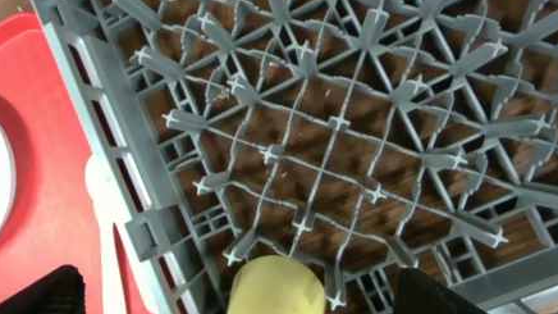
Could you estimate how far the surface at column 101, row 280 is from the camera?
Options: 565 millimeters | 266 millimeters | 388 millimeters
388 millimeters

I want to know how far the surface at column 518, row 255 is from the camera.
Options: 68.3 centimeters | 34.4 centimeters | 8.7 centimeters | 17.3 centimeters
34.4 centimeters

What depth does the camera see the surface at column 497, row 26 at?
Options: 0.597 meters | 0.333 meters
0.333 meters

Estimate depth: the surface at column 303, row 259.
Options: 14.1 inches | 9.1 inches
14.1 inches

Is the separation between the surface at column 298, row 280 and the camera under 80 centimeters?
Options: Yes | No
Yes

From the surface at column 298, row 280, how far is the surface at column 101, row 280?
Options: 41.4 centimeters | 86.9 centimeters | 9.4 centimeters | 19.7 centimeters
19.7 centimeters

